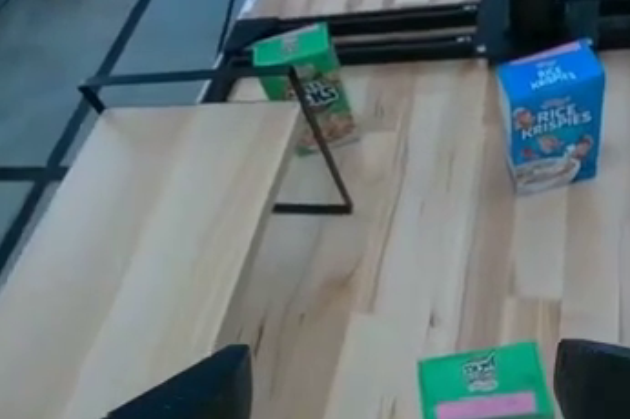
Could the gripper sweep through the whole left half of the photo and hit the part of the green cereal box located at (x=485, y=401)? No.
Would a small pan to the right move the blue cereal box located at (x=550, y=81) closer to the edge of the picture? No.
